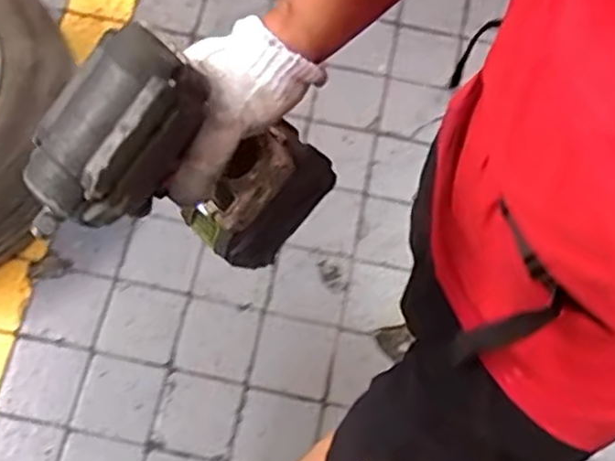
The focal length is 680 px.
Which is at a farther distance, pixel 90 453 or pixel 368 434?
pixel 90 453

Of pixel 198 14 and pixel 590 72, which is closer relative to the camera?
pixel 590 72

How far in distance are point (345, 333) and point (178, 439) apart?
0.38m

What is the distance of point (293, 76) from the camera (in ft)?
1.45

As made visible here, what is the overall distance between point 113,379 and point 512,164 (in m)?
1.07

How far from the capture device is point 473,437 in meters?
0.64

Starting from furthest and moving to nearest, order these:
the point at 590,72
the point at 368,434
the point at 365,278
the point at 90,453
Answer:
the point at 365,278
the point at 90,453
the point at 368,434
the point at 590,72

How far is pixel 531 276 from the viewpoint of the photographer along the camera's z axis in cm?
46.1

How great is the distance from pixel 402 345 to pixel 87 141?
3.476 ft

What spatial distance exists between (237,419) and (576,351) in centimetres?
90.7

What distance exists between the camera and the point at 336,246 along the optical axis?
1.44m

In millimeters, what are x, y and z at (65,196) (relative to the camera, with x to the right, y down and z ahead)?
(-137, -19, 391)

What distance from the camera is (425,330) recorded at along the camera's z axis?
0.71 m

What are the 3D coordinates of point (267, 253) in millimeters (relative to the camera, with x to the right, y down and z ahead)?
(-36, 22, 614)

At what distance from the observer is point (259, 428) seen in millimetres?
1287

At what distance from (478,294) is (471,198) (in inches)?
3.27

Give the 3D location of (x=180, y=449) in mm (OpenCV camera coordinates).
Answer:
(-240, 416, 1270)

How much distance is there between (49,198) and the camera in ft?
1.29

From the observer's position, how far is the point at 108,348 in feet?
4.41

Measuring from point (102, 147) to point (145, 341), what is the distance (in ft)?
3.35

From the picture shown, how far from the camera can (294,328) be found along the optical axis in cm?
136.4

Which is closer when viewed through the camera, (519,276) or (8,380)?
(519,276)

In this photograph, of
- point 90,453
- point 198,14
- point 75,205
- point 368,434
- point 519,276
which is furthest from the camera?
point 198,14
